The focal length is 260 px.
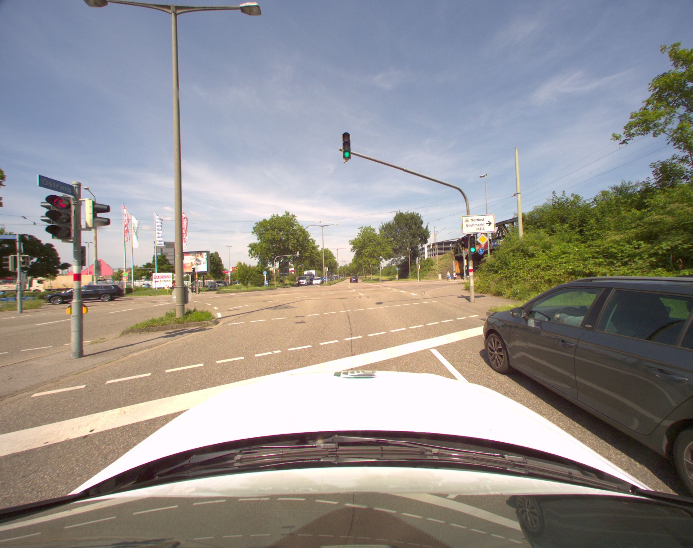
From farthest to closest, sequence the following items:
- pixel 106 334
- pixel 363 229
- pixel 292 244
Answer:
1. pixel 363 229
2. pixel 292 244
3. pixel 106 334

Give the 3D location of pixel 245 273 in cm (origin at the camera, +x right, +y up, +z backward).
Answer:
(-2092, -24, -5130)

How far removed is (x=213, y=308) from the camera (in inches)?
509

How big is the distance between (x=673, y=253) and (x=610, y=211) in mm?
7603

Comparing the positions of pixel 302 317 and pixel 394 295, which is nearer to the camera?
pixel 302 317

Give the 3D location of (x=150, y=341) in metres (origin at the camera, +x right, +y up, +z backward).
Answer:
(-4.85, -1.64, -6.27)

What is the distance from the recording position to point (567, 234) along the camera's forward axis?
1616 centimetres

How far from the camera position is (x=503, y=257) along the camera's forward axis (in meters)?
16.1

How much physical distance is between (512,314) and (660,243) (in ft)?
28.7

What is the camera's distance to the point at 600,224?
602 inches

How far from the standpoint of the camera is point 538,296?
3.23 metres

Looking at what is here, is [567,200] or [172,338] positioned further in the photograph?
[567,200]

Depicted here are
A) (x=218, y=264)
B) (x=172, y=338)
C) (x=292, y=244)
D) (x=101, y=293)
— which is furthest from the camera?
(x=218, y=264)

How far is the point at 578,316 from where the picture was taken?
262 centimetres

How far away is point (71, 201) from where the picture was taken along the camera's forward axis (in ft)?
16.4

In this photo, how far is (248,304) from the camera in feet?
47.9

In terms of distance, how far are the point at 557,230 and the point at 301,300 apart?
18436 mm

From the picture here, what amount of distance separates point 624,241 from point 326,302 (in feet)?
41.7

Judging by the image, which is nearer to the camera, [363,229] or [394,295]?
[394,295]

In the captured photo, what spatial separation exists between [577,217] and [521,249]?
4.86 metres

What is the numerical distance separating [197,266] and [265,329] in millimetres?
31591

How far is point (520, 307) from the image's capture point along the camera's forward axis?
3.29 m

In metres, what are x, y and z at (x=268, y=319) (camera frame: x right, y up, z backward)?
(-2.88, -1.61, -8.95)
